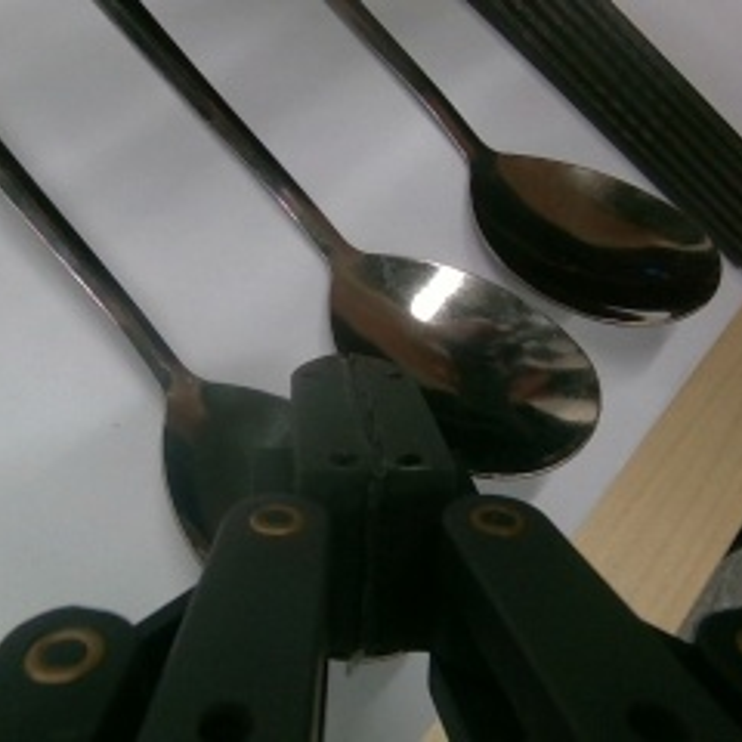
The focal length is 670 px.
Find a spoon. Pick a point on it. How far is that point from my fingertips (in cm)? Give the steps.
Where the fingertips would meet: pixel (343, 410), depth ≈ 11.2 cm
Spoon: pixel (502, 369), depth ≈ 10.3 cm
Ahead = object depth − fingertip depth = 10.3 − 11.2 = -0.9 cm
Right of the fingertips ≈ 2.4 cm
Down from the fingertips ≈ -0.7 cm
Distance = √(ahead² + right² + down²) = √((-0.9)² + 2.4² + (-0.7)²) = 2.7 cm
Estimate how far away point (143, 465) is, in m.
0.108
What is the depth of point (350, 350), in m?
0.116
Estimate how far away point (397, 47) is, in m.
0.148
